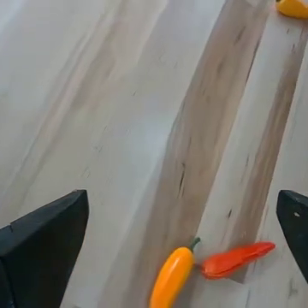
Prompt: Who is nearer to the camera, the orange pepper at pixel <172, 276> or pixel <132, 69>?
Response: the orange pepper at pixel <172, 276>

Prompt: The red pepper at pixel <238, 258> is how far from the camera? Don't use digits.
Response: eighteen centimetres

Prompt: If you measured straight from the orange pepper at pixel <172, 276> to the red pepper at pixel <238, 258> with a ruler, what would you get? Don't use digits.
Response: five centimetres

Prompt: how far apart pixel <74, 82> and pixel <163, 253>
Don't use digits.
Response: thirteen centimetres

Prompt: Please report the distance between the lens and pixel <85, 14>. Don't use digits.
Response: twenty-one centimetres

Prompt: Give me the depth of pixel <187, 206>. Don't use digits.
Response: nineteen centimetres

